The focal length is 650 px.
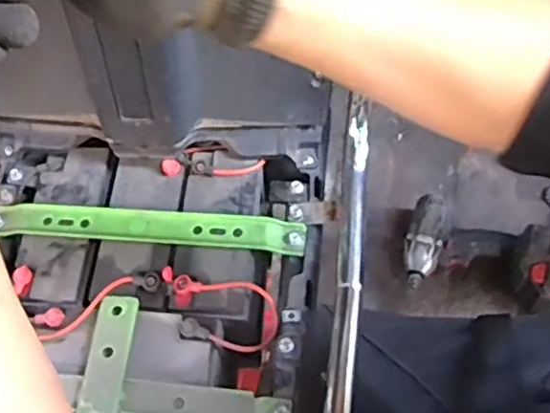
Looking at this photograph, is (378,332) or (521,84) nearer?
(521,84)

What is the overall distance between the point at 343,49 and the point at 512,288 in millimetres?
779

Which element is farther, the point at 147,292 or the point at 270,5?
the point at 147,292

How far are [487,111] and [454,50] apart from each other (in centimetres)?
3.9

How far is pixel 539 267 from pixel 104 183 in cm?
63.5

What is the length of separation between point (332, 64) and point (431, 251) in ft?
2.342

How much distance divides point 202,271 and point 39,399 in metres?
0.275

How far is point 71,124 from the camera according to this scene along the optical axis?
671 mm

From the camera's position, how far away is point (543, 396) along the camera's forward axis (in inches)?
24.64

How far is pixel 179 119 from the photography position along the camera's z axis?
2.085 feet

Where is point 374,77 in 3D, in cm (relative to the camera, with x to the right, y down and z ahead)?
(5.1, -6.7, 34.6)

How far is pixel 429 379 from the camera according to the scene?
2.237ft

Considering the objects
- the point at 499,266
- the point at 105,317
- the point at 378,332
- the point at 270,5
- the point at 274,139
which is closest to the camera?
the point at 270,5

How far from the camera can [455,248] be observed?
1.027m

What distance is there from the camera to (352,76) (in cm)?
34.7

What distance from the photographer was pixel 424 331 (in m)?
0.730

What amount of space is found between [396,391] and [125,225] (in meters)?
0.324

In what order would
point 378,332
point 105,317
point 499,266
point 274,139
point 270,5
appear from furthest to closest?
point 499,266 → point 378,332 → point 274,139 → point 105,317 → point 270,5

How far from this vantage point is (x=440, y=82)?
341 mm

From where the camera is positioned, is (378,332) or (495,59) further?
(378,332)

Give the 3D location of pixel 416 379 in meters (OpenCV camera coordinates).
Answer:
(0.145, 0.179, 0.686)

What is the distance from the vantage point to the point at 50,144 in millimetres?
686

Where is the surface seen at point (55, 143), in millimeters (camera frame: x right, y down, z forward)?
(-236, -67, 682)
